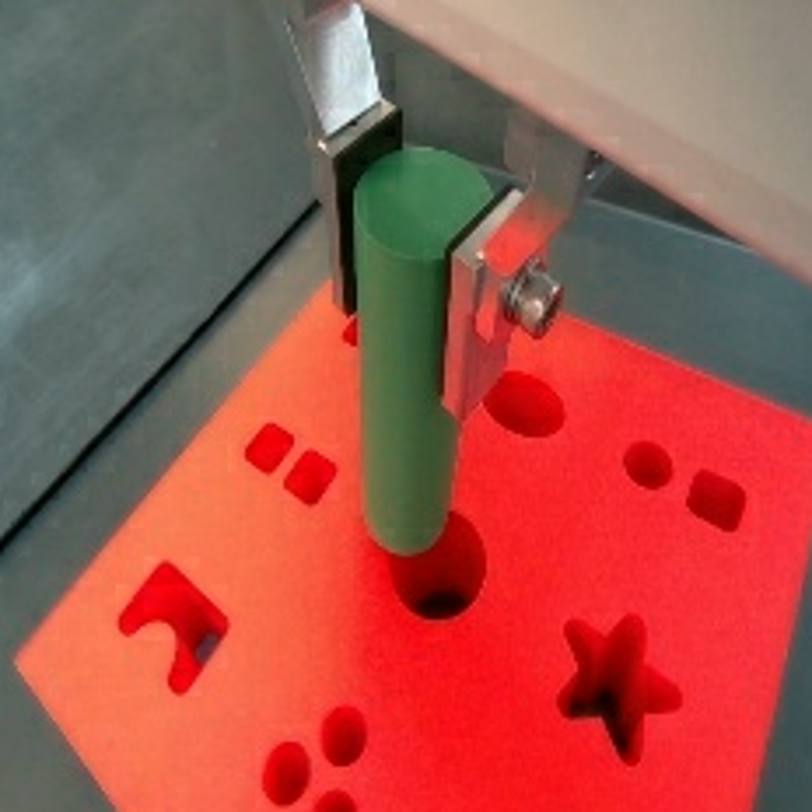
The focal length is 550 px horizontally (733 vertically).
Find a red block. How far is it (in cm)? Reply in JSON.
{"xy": [516, 733], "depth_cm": 16.8}
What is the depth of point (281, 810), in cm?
16.6
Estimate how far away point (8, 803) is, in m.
0.225
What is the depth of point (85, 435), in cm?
31.2
